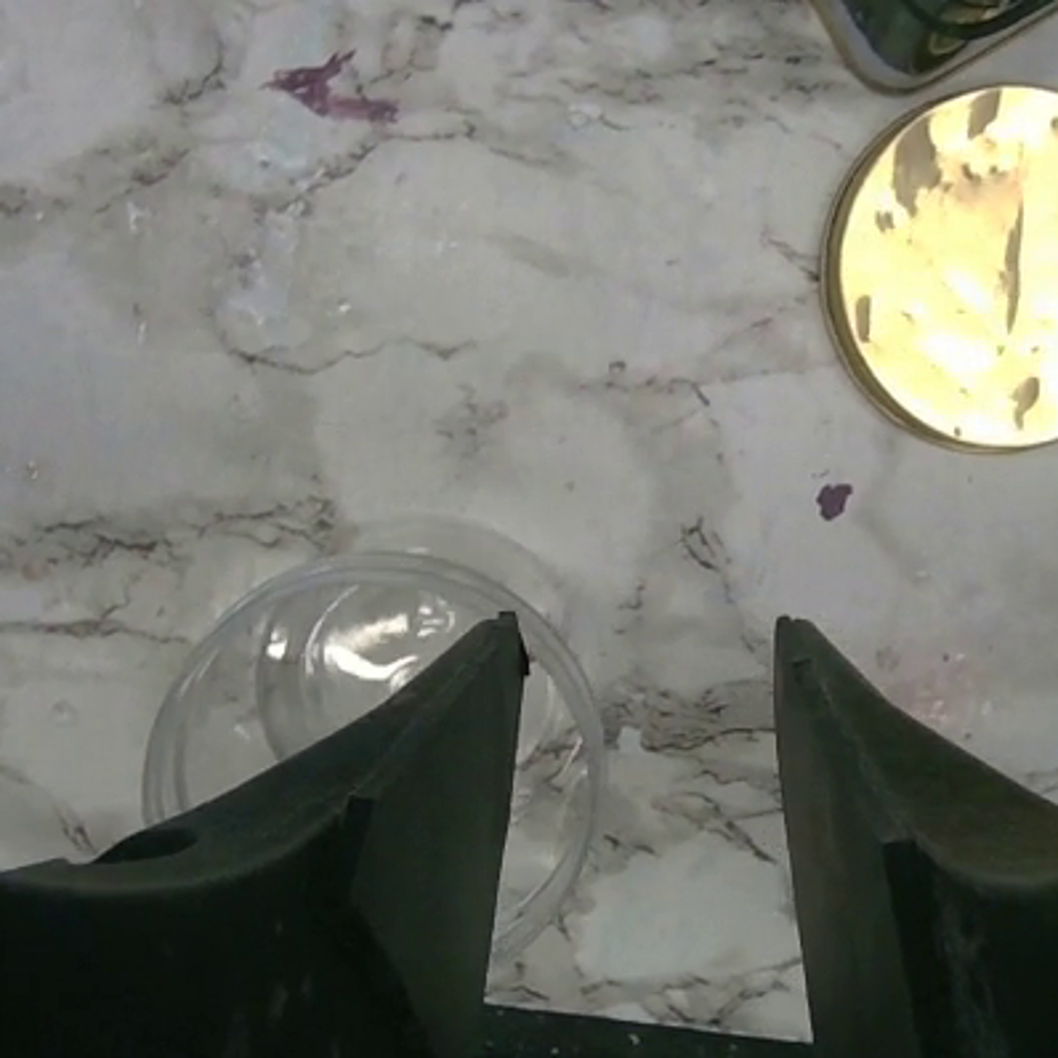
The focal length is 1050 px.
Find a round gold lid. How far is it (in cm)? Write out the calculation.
Position in the image: (1000, 272)
Edges: (1002, 89), (1002, 447)
Apparent size = 447 - 89 = 358 px
Real size ≈ 8.1 cm
Distance = focal length · real size / apparent size = 1050 · 8.1 / 358 = 23.8 cm
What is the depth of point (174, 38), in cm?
22.5
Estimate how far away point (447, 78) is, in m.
0.232
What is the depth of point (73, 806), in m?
0.244
